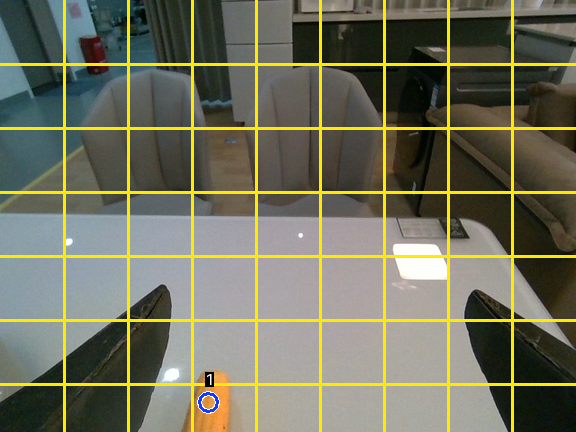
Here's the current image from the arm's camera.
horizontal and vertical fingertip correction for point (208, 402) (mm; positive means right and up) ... (-92, -283)
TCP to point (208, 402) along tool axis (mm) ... 151
